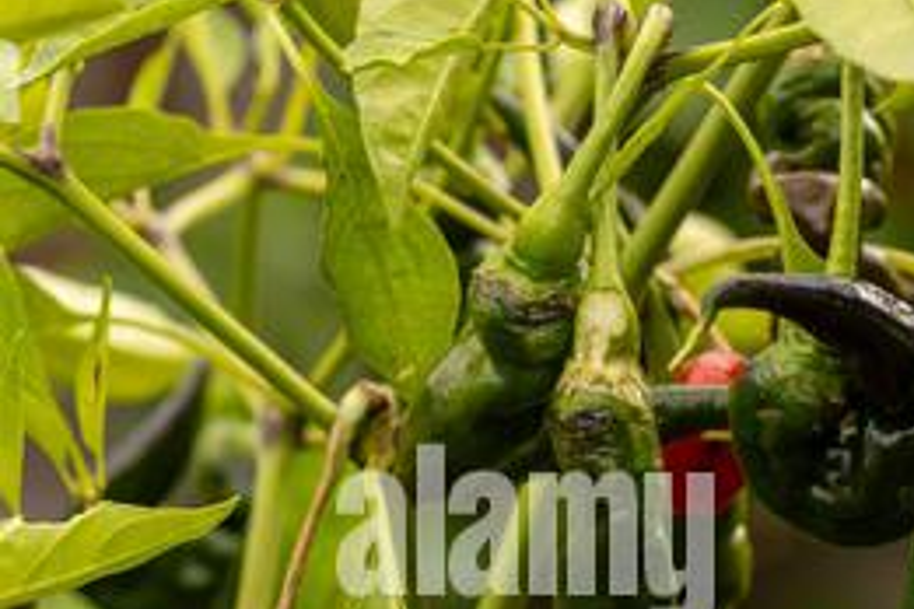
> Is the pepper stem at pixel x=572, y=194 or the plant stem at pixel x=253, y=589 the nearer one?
pepper stem
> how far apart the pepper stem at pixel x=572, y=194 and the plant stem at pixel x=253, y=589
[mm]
144
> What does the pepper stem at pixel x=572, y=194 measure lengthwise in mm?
39
